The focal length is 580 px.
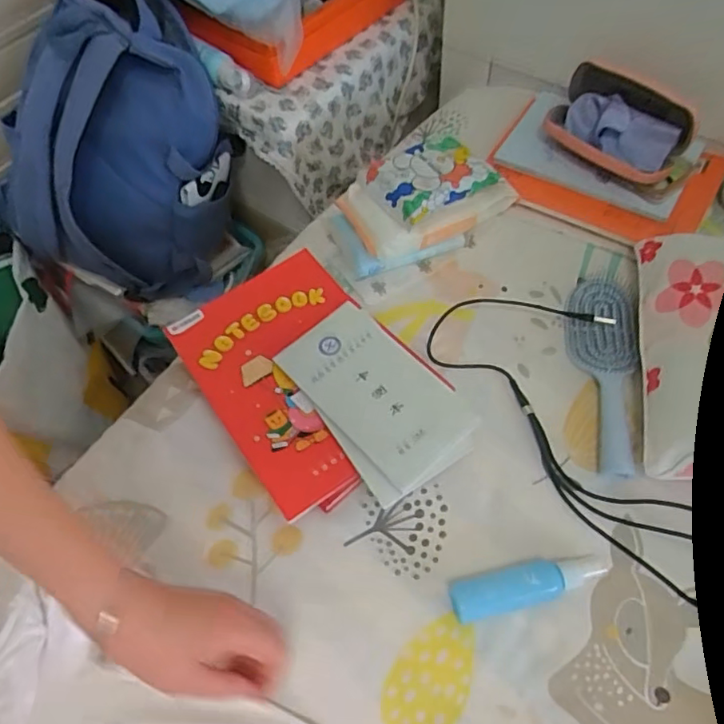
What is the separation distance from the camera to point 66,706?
1.469 ft

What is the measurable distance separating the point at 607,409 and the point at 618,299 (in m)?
0.13

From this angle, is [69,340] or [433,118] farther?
[69,340]

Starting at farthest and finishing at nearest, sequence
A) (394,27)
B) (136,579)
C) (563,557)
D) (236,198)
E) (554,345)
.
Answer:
(236,198) > (394,27) > (554,345) > (563,557) > (136,579)

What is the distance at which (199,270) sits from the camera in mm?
894

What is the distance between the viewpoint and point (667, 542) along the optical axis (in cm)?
49.8

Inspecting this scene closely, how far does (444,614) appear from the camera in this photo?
0.47 metres

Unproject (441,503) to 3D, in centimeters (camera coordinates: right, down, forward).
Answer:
(7.3, 12.9, 52.7)

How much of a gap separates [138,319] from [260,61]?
0.43m

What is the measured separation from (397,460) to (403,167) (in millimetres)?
334

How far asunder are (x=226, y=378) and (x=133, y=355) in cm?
49.8

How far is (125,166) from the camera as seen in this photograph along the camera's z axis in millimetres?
790

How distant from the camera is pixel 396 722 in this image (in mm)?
440

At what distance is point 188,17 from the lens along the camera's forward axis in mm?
767

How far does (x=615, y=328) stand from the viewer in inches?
23.46

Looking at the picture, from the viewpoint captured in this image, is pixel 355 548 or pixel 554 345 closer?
pixel 355 548

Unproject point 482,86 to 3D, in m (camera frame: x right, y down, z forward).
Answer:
(0.173, -0.397, 0.833)

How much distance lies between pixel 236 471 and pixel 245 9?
1.969 ft

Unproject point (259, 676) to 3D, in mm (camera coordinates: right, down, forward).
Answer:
(-72, 222, 407)

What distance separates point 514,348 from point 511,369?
30mm

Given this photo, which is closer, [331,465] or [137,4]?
[331,465]

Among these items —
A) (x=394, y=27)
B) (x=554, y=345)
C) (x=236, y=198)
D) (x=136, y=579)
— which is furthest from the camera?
(x=236, y=198)

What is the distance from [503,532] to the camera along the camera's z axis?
0.51 meters
